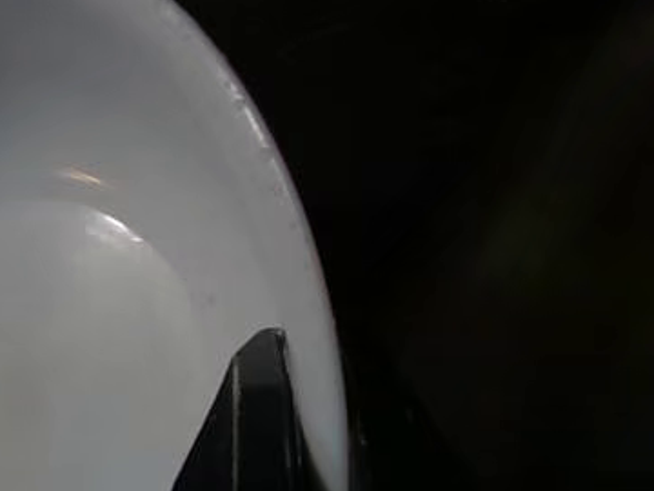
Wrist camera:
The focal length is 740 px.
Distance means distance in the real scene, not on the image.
Prompt: How far is point (2, 4) to point (9, 244)? No need to be exact. Tell me briefly.
Response: Just about 4 cm.

Prompt: Distance of point (166, 437) relative to point (68, 413)? No need to be exact. Tell me briefly.
Response: About 2 cm.

Prompt: Distance of point (2, 4) from camera < 5.5 cm? Answer yes or no.
Response: no

